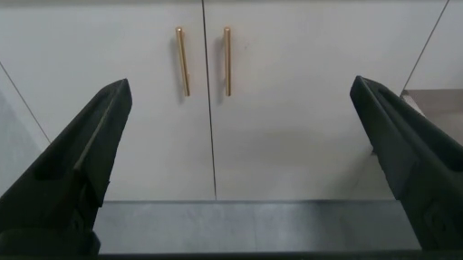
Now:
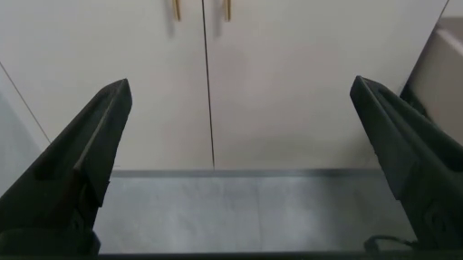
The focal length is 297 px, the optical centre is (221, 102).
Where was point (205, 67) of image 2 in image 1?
[209, 124]
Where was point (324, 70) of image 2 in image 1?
[311, 126]
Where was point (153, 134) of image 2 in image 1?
[164, 173]
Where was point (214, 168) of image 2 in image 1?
[215, 197]
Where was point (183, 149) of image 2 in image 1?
[189, 184]
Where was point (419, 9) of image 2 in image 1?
[388, 83]
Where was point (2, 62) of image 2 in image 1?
[38, 121]
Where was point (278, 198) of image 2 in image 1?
[273, 224]
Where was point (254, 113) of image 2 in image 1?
[251, 157]
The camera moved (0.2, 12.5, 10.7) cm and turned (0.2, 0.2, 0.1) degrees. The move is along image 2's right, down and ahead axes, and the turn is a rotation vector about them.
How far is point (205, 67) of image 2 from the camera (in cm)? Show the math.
In image 1: (209, 124)
Lens distortion: small
With the camera's turn undone = (209, 124) rotated by (-0.2, -0.2, -0.1) degrees = (208, 125)
Disparity in y = 125 − 67 = 58 px
Pixels from centre = 125 − 102 = 23 px
Depth = (focal length × move down − pixels from centre × move ahead) ÷ disparity = (297 × 12.5 − 23 × 10.7) ÷ 58 = (3712.5 − 246.1) ÷ 58 = 3466.4 ÷ 58 = 59.8 cm
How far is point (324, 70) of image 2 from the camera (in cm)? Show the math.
In image 1: (311, 126)
Lens distortion: small
With the camera's turn undone = (311, 126) rotated by (-0.2, -0.2, -0.1) degrees = (310, 127)
Disparity in y = 127 − 70 = 57 px
Pixels from centre = 127 − 102 = 25 px
Depth = (focal length × move down − pixels from centre × move ahead) ÷ disparity = (297 × 12.5 − 25 × 10.7) ÷ 57 = (3712.5 − 267.5) ÷ 57 = 3445 ÷ 57 = 60.4 cm
